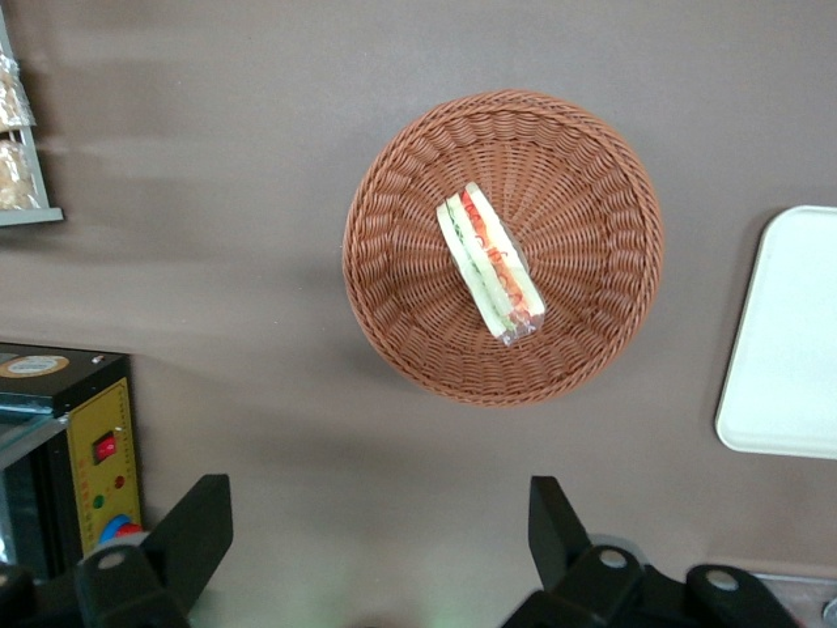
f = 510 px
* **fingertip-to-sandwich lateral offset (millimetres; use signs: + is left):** -72
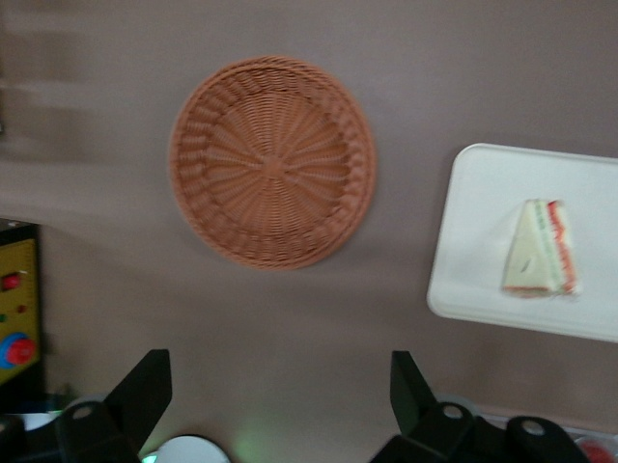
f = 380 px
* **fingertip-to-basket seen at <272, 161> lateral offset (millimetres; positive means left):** 44
